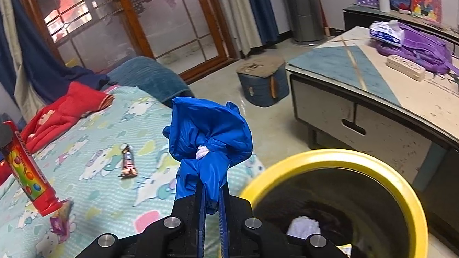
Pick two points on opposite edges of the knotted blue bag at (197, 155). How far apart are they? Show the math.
Physical span: about 4.6 cm
Edges: (169, 152), (244, 161)
Span in the image = sqrt((244 - 169)^2 + (161 - 152)^2) = 76 px
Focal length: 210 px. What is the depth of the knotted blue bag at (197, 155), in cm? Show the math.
Distance = focal length * physical span / span in the image = 210 * 4.6 / 76 = 12.7 cm
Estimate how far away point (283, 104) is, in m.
1.290
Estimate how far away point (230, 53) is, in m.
2.194
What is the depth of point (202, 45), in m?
2.103
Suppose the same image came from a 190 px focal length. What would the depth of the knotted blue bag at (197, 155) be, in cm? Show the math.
Distance = focal length * physical span / span in the image = 190 * 4.6 / 76 = 11.5 cm
